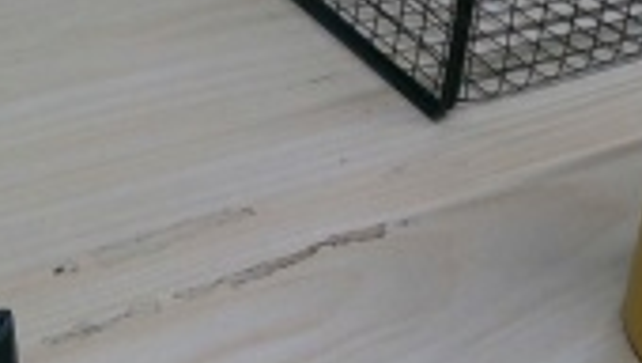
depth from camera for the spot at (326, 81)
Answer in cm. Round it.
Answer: About 29 cm from the camera.
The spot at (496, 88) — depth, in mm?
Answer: Around 288 mm.
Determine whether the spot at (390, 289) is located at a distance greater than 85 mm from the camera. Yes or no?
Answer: yes
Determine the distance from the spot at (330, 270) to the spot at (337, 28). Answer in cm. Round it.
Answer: Roughly 13 cm in a straight line.
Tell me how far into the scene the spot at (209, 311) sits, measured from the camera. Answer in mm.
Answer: Somewhere near 197 mm.
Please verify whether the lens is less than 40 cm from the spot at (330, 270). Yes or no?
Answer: yes
